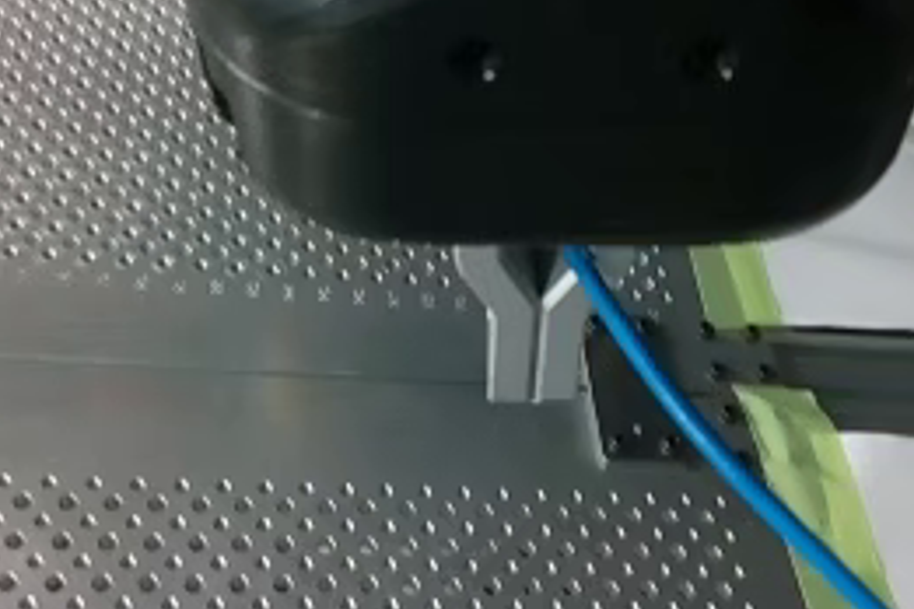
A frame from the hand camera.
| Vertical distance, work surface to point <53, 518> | 0 centimeters. |
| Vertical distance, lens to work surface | 47 centimeters. |
